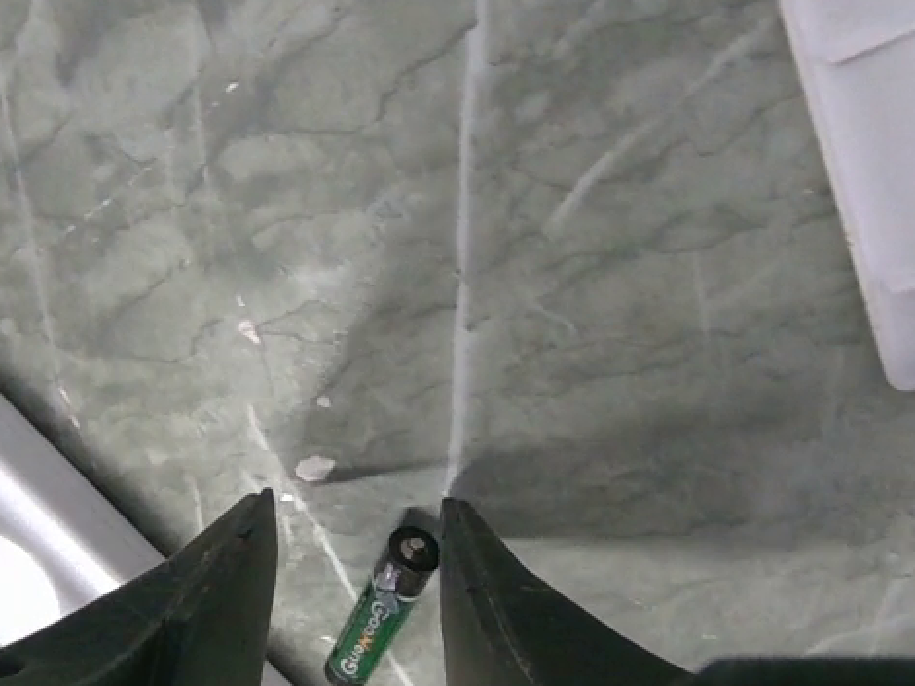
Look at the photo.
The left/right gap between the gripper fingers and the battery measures 1.0cm right.
